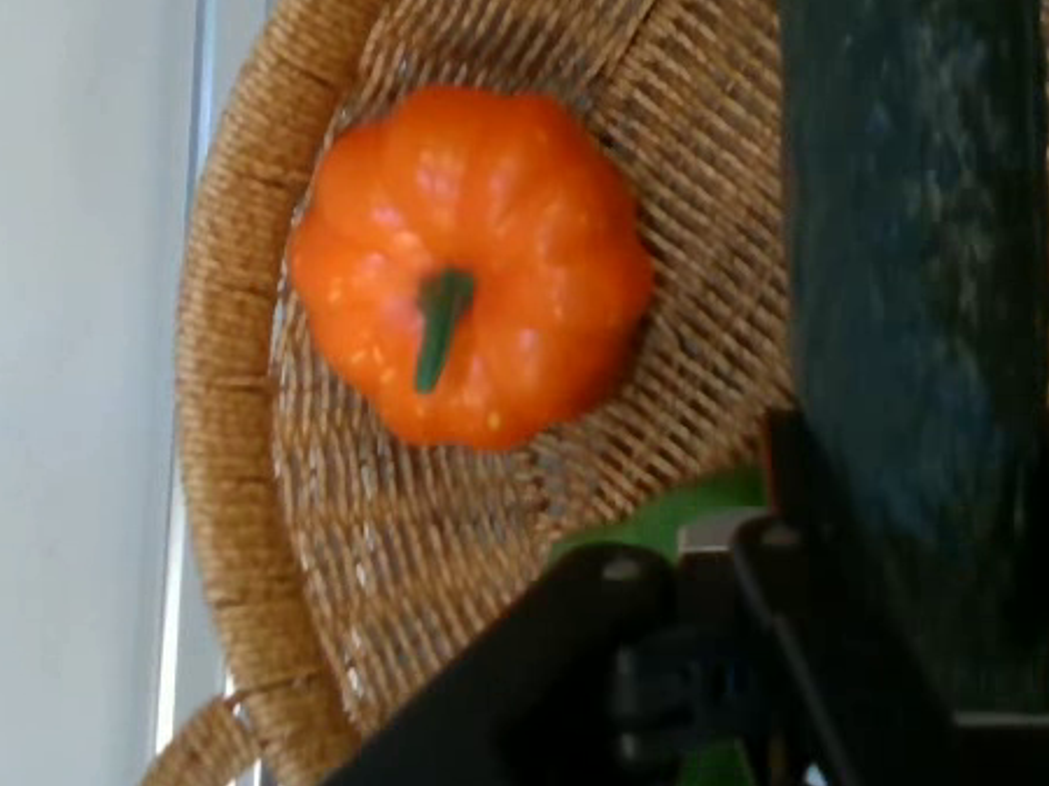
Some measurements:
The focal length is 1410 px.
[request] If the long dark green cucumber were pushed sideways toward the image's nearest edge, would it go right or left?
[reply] Right.
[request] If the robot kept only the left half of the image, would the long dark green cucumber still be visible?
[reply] No.
